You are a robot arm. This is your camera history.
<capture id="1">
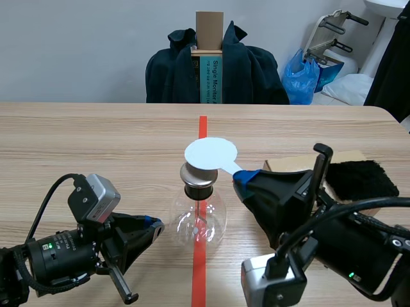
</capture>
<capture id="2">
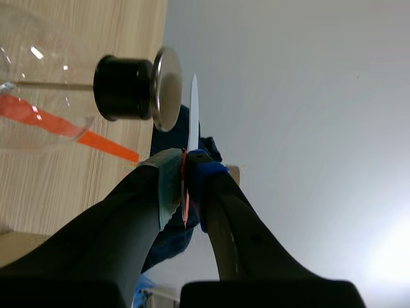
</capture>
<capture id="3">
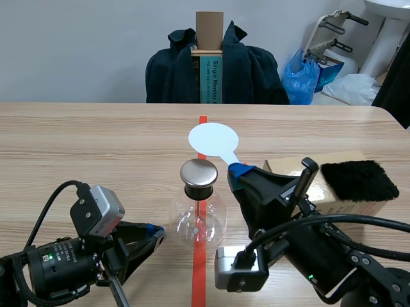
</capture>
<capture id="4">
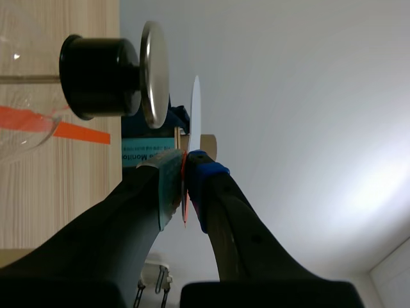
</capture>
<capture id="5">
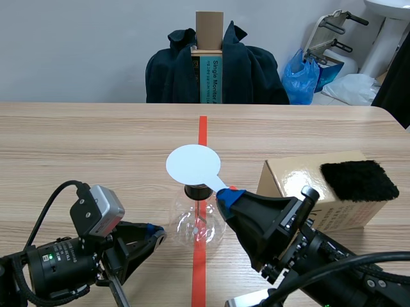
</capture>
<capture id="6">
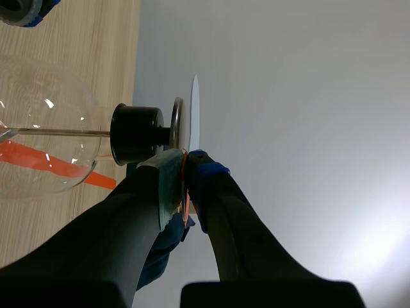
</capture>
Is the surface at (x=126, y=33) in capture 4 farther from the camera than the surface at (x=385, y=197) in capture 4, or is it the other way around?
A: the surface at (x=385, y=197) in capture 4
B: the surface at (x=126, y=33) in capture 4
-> A
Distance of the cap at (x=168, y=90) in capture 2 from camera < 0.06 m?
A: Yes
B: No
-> B
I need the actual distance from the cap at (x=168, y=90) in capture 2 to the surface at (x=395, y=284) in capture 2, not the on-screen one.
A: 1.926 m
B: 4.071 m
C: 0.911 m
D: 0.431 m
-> A
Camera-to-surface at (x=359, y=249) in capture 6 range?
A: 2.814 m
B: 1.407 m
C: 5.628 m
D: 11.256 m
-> B
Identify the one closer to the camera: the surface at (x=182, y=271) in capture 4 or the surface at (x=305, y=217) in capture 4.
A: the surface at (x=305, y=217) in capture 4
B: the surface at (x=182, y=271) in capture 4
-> A
